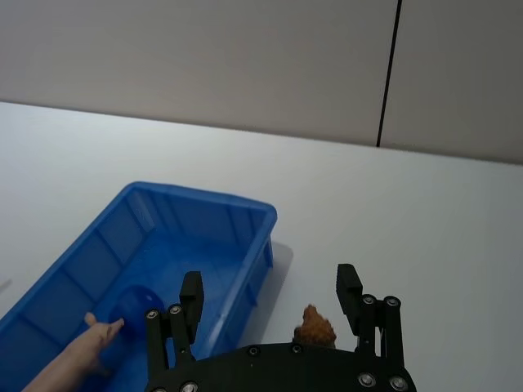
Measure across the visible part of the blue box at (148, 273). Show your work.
Real size ≈ 22.0 cm
Edges: (24, 296), (271, 252)
Apparent size = √((271 - 24)² + (296 - 252)²) = 251 px
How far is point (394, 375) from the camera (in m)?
0.099
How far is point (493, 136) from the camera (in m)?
0.404
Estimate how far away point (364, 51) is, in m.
0.395
